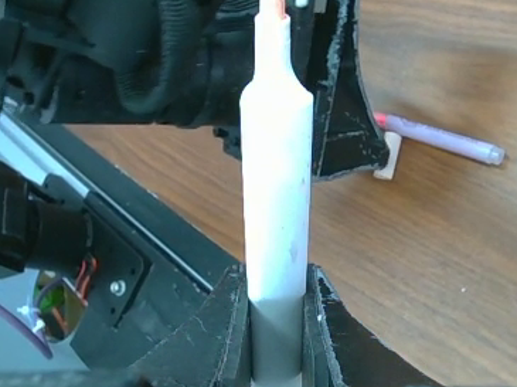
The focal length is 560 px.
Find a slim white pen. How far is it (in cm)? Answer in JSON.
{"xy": [276, 105], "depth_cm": 9.5}
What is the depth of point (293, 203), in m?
0.106
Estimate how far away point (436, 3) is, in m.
0.378
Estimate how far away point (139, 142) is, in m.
0.535
